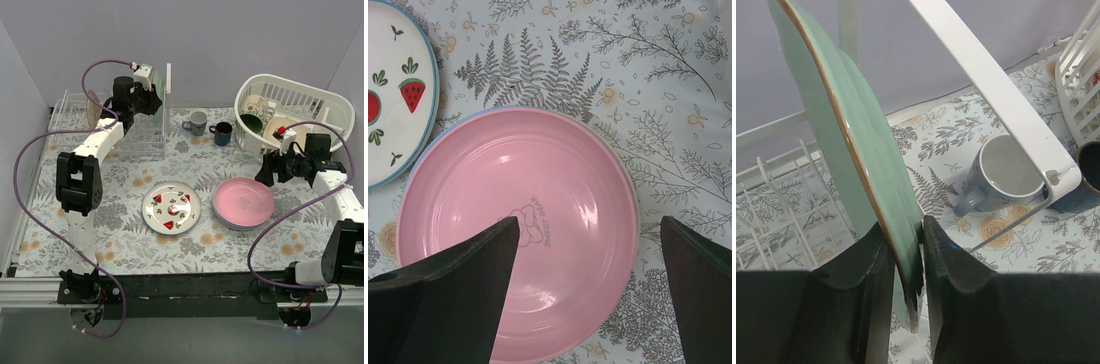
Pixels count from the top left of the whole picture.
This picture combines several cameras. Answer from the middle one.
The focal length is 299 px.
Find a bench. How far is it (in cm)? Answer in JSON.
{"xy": [651, 91], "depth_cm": 26.4}
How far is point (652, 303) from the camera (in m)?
0.26
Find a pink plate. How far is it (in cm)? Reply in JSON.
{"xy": [523, 250], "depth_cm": 25.3}
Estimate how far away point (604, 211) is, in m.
0.24
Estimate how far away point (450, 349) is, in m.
0.08
